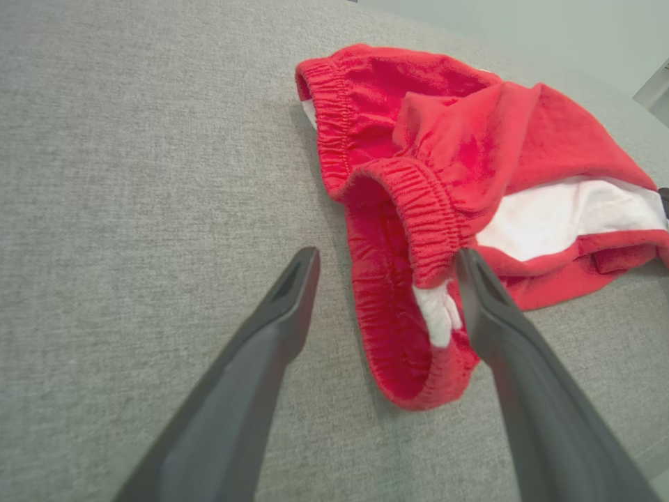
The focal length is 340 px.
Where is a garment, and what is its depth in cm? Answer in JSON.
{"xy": [469, 161], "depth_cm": 13.1}
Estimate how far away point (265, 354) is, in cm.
7.2
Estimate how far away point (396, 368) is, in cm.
12.3
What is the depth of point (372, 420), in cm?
12.3
